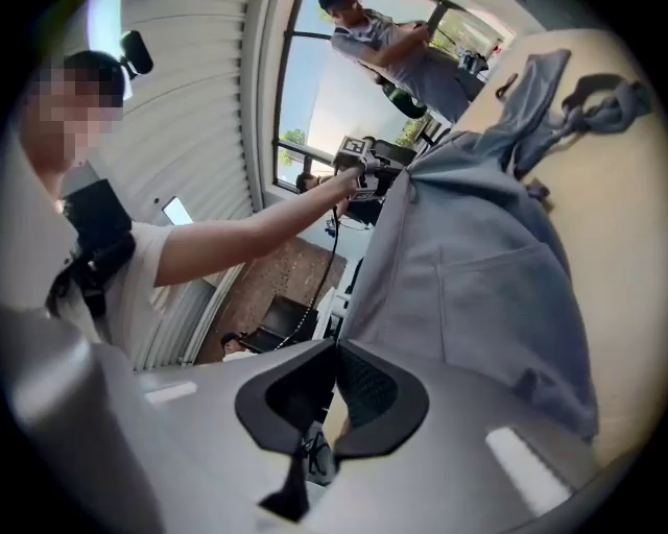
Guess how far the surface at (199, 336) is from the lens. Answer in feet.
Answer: 6.8
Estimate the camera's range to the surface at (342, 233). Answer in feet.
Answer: 10.6
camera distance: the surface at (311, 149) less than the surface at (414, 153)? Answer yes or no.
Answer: no
